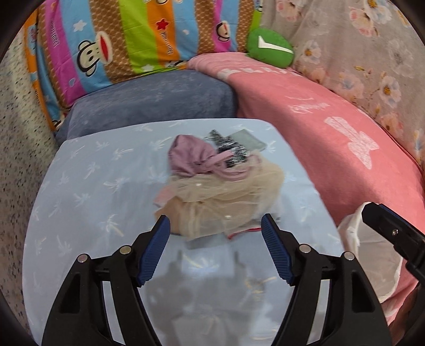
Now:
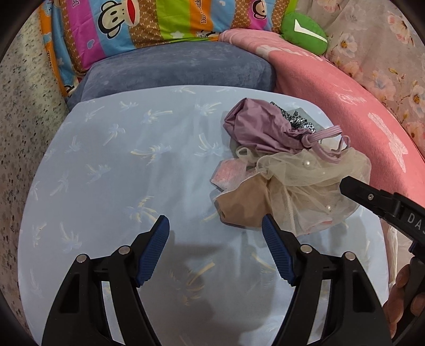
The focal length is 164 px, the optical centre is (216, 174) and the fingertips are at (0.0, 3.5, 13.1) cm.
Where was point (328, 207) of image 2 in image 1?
[227, 216]
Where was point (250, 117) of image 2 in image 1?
[178, 151]
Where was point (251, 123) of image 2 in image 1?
[180, 156]
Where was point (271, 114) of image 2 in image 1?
[191, 147]
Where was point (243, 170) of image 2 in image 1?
[174, 192]
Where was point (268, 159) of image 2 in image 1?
[177, 183]
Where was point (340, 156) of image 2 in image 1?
[245, 173]
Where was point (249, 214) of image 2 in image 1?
[175, 225]
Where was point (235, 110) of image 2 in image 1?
[172, 145]
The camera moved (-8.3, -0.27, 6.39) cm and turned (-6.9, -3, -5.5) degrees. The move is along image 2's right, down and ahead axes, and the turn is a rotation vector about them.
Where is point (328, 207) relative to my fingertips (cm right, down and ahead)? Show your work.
Match in image 1: (227, 216)
Lens distortion: too large to triangulate
Estimated depth ≈ 11.9 cm
Right of the camera ≈ 10.1 cm
Down from the camera ≈ 3.0 cm
Offset = (right, down, depth) - fingertips = (10.1, 3.0, 11.9) - (0.0, 3.5, 13.1) = (10.1, -0.5, -1.2) cm
Between the fingers? no
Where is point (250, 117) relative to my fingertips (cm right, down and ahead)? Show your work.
Match in image 1: (178, 151)
Lens distortion: small
Without the rotation = (178, 151) rotated by (6.9, 3, 5.5) degrees = (189, 128)
Shift in x = 189 - 250 = -61 px
Pixels from centre = 189 - 216 = -27 px
Depth = (focal length · move right - pixels from centre · move ahead) / shift = (164 · (-8.3) - (-27) · 6.39) / (-61) = (-1361.2 - (-172.53)) / (-61) = -1188.67 / (-61) = 19.5 cm
Right of the camera ≈ 4.3 cm
Down from the camera ≈ -7.1 cm
Offset = (right, down, depth) - fingertips = (4.3, -7.1, 19.5) - (0.0, 3.5, 13.1) = (4.3, -10.6, 6.4) cm
Between the fingers? no
